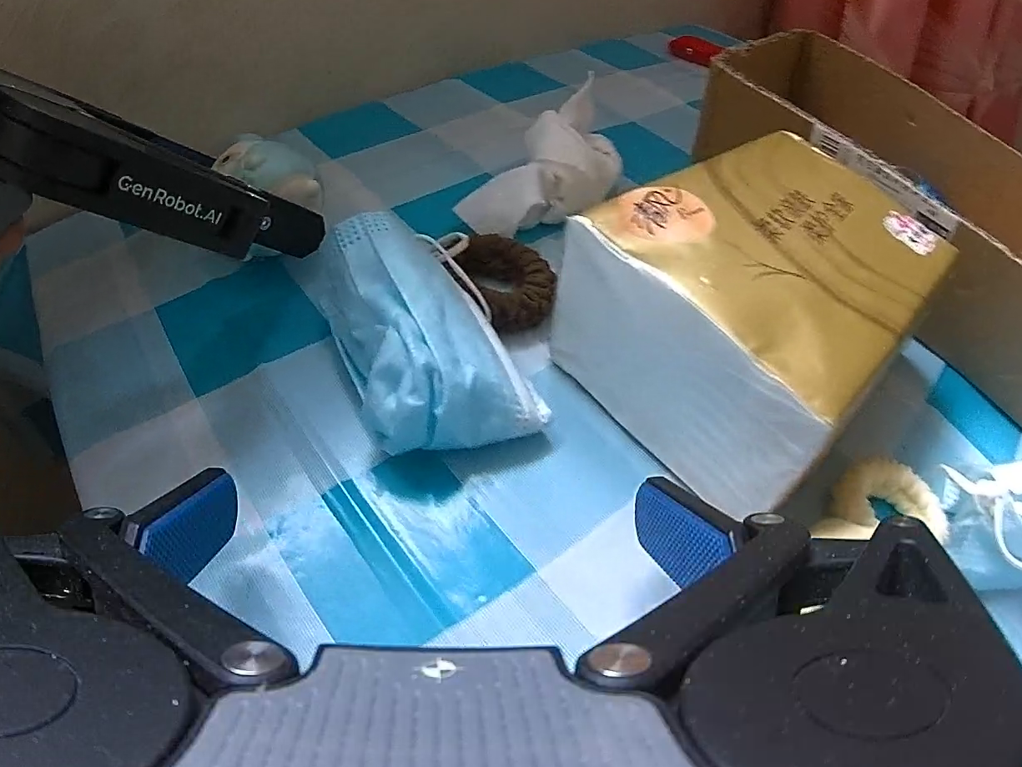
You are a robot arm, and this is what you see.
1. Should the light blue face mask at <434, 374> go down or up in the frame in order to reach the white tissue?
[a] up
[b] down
a
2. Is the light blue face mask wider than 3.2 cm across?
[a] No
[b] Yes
b
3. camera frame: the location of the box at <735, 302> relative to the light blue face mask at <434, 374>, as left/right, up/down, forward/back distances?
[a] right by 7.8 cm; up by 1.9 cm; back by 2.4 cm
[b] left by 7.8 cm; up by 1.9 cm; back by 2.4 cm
a
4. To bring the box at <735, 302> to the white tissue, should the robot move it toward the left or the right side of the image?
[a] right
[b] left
b
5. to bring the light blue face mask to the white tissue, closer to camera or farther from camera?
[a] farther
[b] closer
a
